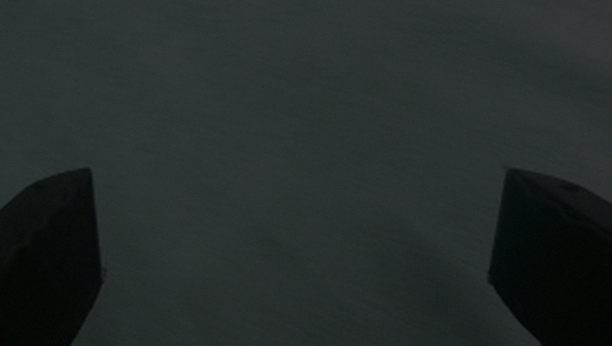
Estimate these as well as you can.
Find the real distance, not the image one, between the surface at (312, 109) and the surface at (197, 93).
That's roughly 3.7 centimeters.
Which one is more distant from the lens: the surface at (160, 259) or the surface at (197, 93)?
That's the surface at (197, 93).
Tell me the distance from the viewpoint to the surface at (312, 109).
Roughly 15.2 centimeters from the viewpoint.
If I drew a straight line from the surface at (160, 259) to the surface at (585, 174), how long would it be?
11.6 centimeters
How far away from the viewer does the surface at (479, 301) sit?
That's 12.7 centimeters.
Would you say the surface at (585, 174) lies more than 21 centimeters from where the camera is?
no
